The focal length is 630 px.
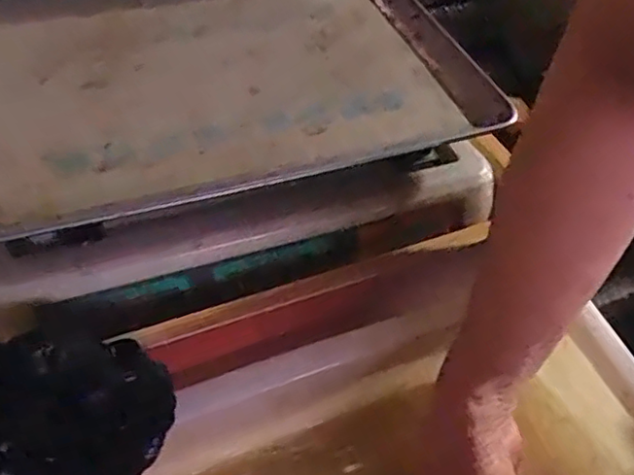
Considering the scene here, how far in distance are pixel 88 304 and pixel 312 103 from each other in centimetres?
17.8

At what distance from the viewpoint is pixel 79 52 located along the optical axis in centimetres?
42.6

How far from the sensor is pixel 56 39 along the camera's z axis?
17.06 inches

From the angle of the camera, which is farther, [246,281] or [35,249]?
[246,281]

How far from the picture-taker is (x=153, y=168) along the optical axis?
35.4 centimetres

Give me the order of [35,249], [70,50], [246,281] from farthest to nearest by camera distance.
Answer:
1. [70,50]
2. [246,281]
3. [35,249]

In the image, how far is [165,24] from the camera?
0.447 metres

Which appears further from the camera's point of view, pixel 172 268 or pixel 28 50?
pixel 28 50

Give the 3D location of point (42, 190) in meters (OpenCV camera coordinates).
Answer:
(-0.147, -0.025, 0.344)

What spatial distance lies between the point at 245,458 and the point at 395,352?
0.384 ft

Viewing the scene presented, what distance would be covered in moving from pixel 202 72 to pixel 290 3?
110 mm

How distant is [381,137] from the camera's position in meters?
0.381

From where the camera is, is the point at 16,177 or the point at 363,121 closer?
the point at 16,177

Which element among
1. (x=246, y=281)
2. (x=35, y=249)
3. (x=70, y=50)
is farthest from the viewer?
(x=70, y=50)

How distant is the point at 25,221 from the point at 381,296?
7.65 inches

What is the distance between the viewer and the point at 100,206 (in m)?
0.338

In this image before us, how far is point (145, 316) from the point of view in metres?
0.359

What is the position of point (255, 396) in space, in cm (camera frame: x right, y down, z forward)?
(-3.3, 8.7, 34.6)

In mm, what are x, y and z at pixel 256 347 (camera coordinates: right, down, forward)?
(-34, 62, 357)

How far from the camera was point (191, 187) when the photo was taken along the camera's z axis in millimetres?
349

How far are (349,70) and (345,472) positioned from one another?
10.36 inches

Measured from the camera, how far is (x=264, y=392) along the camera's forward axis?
1.139 ft

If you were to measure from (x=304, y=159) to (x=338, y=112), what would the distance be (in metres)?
0.050
